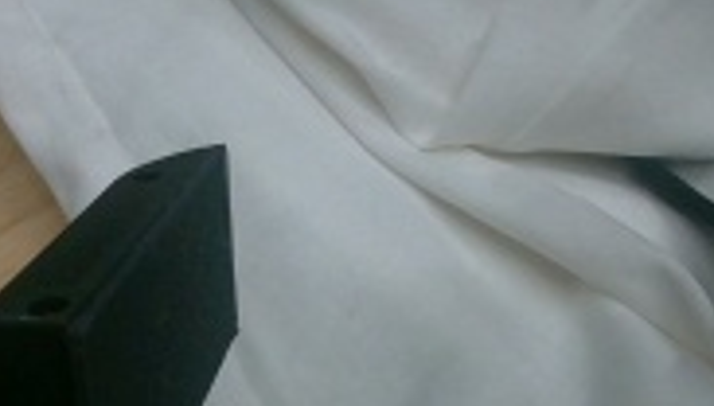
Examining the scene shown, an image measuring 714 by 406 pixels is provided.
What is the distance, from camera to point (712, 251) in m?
0.131

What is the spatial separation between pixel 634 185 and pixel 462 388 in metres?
0.062

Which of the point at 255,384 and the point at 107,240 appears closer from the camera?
the point at 107,240

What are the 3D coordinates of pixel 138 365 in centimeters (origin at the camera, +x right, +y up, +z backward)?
(-1.9, -1.4, -7.7)

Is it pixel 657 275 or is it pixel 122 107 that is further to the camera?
pixel 122 107

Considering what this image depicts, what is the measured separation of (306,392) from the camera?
4.38 inches

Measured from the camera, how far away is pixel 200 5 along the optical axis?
0.178m

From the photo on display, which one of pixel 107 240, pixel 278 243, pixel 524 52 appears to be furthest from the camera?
pixel 524 52

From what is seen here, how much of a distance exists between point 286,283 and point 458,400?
0.032 m

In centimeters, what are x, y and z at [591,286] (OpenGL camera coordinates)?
(3.6, -1.3, -12.8)

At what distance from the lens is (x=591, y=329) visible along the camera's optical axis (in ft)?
0.400

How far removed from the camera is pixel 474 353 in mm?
117

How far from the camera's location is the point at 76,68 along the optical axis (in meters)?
0.168

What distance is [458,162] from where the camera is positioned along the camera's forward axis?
0.147m

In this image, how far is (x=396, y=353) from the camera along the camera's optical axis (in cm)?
11.6

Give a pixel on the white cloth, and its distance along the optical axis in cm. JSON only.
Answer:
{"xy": [497, 56], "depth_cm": 15.8}
